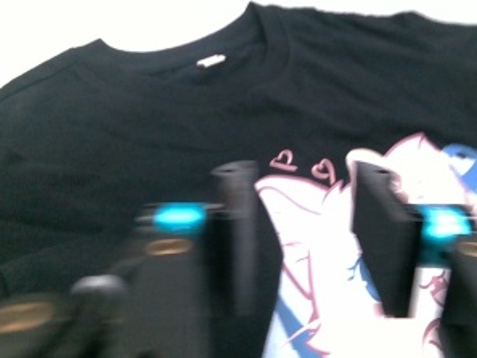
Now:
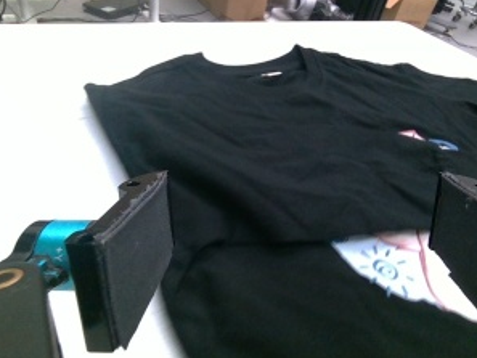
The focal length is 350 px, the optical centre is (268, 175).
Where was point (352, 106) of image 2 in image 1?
[331, 104]
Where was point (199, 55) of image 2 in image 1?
[97, 44]
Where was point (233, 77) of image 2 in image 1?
[152, 76]
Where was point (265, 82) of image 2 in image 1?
[201, 78]
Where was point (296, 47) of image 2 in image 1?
[250, 6]
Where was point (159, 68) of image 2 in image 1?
[28, 79]
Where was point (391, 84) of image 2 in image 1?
[389, 50]
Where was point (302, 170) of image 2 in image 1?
hidden
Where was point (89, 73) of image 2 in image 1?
out of view
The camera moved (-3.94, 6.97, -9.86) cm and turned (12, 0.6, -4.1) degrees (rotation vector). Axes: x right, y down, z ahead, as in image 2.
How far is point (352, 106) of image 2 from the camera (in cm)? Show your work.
Same point in image 1: (331, 104)
Lens distortion: small
With the camera's turn undone = (331, 104) rotated by (-12, -0.6, 4.1) degrees = (328, 183)
Shift in y = 183 - 106 = 77 px
Pixels from centre = 183 - 175 = 8 px
Depth = (focal length * move down - pixels from centre * move ahead) / shift = (350 * 6.97 - 8 * (-9.86)) / 77 = (2439.5 - (-78.88)) / 77 = 2518.38 / 77 = 32.7 cm
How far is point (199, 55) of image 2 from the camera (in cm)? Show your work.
Same point in image 1: (97, 44)
Lens distortion: small
With the camera's turn undone = (97, 44) rotated by (-12, -0.6, 4.1) degrees = (109, 111)
Shift in x = 109 - 199 = -90 px
Pixels from centre = 109 - 268 = -159 px
Depth = (focal length * move right - pixels from centre * move ahead) / shift = (350 * (-3.94) - (-159) * (-9.86)) / (-90) = (-1379 - 1567.74) / (-90) = -2946.74 / (-90) = 32.7 cm
